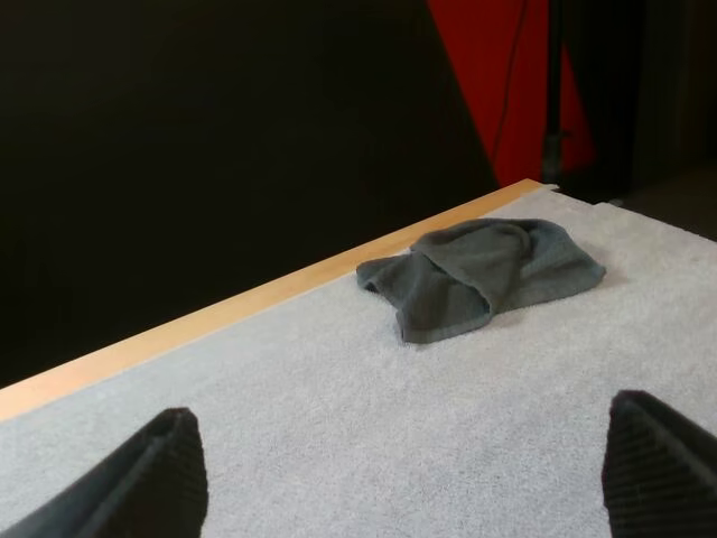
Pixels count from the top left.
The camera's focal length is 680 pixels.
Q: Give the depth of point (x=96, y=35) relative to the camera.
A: about 1060 mm
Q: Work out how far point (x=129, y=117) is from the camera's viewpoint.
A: about 1129 mm
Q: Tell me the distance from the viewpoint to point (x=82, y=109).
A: about 1085 mm
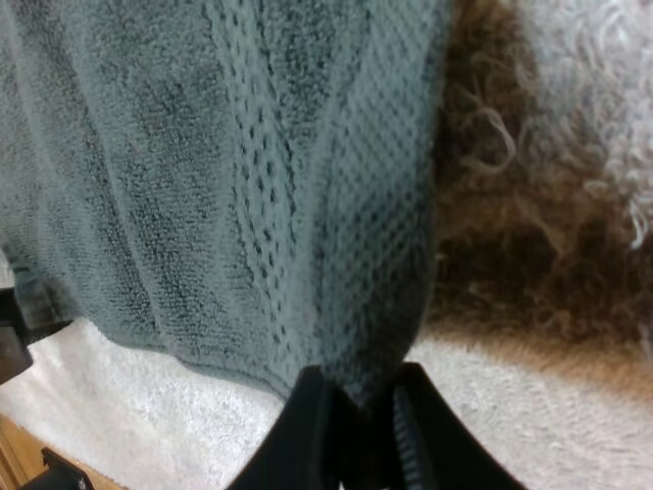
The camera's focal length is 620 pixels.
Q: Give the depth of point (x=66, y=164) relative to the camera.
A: about 227 mm
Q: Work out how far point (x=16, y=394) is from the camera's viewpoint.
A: about 458 mm
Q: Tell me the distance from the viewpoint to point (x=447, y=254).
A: about 133 mm
